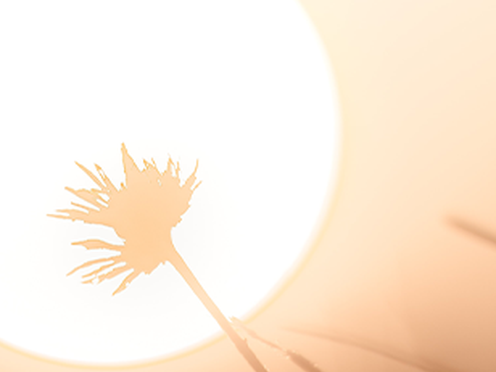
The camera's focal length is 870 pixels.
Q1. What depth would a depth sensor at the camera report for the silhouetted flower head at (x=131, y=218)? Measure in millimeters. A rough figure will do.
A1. 133 millimetres

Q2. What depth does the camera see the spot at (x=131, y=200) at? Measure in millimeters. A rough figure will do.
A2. 133 millimetres

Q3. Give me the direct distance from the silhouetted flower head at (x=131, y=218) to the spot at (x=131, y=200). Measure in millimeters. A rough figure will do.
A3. 3 millimetres

